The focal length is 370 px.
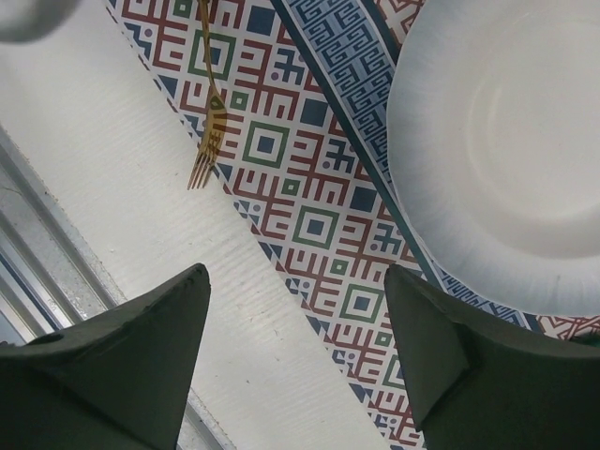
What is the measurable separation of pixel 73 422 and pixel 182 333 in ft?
0.165

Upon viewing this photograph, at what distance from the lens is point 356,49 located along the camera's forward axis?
0.693 ft

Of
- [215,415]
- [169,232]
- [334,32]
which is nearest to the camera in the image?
[334,32]

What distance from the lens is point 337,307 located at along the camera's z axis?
24.9cm

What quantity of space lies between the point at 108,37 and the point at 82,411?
0.229 meters

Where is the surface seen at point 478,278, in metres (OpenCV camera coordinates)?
(0.098, 0.028, 0.200)

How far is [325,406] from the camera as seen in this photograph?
26.8 cm

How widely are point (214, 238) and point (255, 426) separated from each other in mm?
149

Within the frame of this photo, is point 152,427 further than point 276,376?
No

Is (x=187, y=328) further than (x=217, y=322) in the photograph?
No

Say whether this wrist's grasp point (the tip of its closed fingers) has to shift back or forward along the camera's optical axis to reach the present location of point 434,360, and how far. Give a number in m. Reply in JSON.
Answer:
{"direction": "back", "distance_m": 0.054}

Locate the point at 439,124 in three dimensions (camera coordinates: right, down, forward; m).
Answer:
(0.072, -0.054, 0.190)

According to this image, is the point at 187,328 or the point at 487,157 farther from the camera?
the point at 487,157

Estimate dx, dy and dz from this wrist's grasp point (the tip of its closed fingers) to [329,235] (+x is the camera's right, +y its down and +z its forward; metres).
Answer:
(0.020, -0.012, 0.089)

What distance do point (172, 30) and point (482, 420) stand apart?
9.49 inches

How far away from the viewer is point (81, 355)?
0.205 ft

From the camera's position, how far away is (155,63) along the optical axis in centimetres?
22.1

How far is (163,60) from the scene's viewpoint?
22.1 centimetres

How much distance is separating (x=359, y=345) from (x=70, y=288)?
21.0 cm

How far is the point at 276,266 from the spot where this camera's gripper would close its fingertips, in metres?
0.097

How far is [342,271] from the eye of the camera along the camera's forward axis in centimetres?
24.3

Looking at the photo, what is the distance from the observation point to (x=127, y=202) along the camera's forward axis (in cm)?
24.2

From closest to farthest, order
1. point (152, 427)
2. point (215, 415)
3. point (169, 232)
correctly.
point (152, 427)
point (169, 232)
point (215, 415)

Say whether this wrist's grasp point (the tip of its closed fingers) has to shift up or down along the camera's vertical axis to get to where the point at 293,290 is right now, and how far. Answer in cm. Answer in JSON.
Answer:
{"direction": "down", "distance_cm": 2.5}

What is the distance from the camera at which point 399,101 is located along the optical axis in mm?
182

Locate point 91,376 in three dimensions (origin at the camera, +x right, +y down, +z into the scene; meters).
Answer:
(-0.038, 0.027, 0.065)

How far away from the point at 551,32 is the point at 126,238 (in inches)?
11.19
